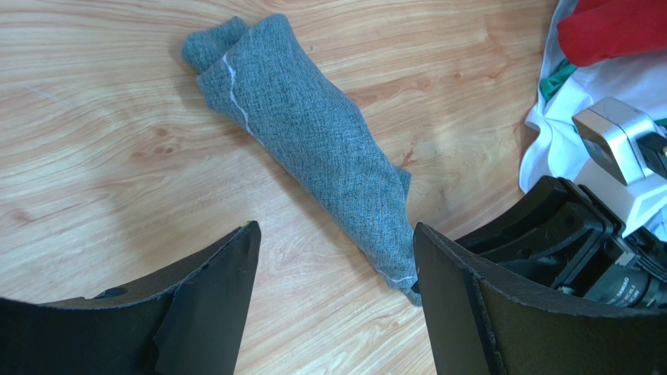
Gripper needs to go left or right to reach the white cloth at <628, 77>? Right
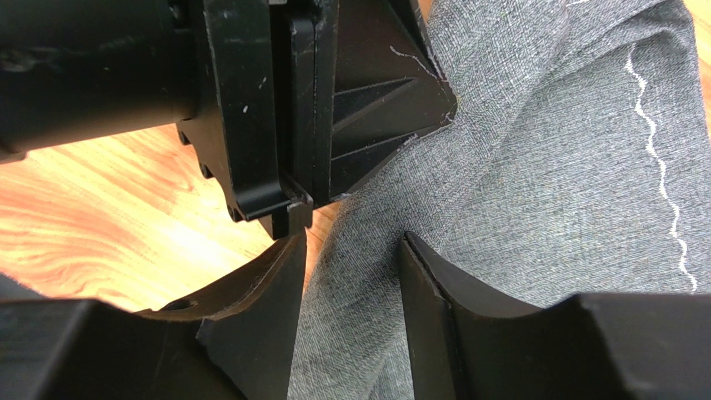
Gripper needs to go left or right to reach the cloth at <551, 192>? Right
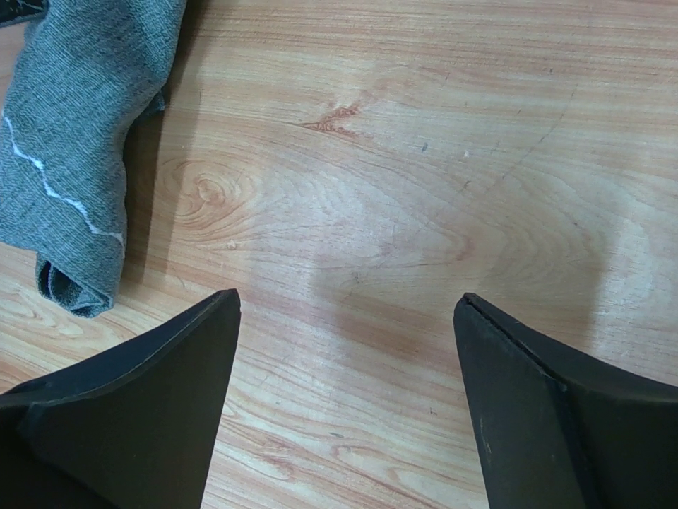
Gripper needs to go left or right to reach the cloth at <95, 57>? Left
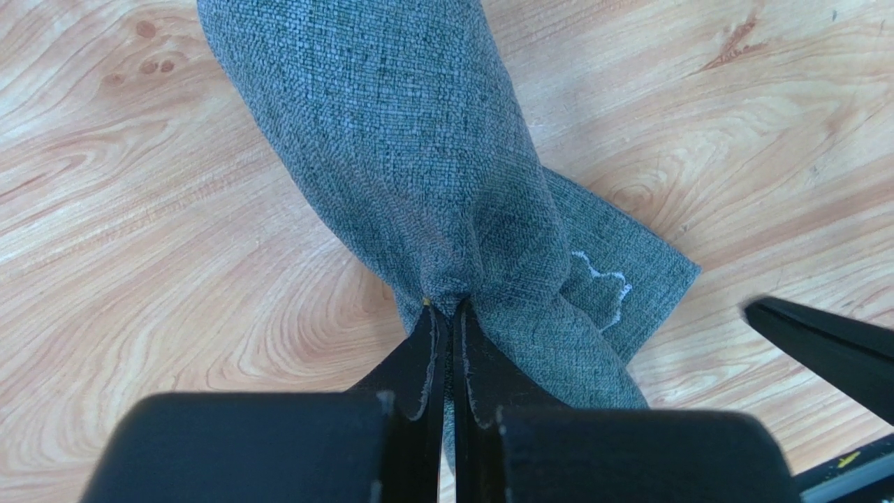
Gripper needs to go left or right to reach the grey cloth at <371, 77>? Left
